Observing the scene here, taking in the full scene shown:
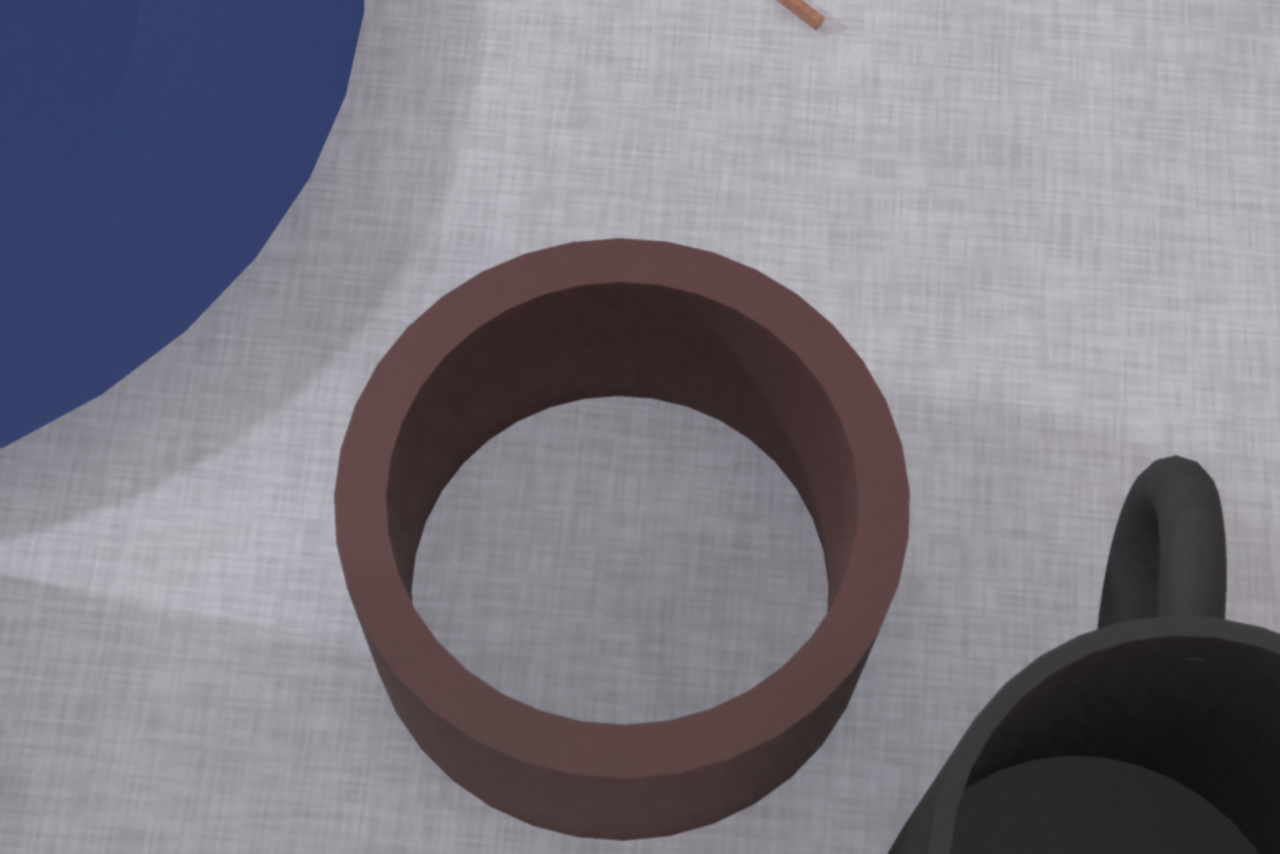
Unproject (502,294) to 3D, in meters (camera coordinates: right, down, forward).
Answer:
(-0.023, -0.022, 0.340)

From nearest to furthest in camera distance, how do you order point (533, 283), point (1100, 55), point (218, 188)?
point (533, 283) < point (218, 188) < point (1100, 55)

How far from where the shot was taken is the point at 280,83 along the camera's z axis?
1.301 feet

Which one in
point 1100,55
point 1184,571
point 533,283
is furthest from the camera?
point 1100,55

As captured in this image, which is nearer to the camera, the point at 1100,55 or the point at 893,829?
the point at 893,829

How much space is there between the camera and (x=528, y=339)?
13.92 inches

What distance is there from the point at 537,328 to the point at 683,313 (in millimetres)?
25

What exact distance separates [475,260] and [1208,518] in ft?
0.509

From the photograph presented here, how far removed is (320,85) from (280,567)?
95 millimetres

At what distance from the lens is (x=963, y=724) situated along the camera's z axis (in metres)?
0.362

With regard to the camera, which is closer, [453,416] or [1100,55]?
[453,416]

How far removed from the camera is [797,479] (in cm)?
37.5

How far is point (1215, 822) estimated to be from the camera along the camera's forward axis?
0.352 meters

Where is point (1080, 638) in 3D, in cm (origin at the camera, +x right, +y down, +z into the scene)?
(6.3, 3.0, 29.0)

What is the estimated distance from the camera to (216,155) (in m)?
0.391

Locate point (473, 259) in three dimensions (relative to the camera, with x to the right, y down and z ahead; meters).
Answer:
(-0.032, -0.033, 0.397)

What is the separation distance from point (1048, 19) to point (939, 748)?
0.514 feet

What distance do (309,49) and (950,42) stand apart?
0.130 meters

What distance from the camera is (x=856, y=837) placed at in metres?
0.354

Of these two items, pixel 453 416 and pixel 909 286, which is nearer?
pixel 453 416

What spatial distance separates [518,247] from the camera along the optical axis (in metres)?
0.398

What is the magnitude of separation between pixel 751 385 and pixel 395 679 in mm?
86

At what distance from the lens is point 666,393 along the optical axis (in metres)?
0.382
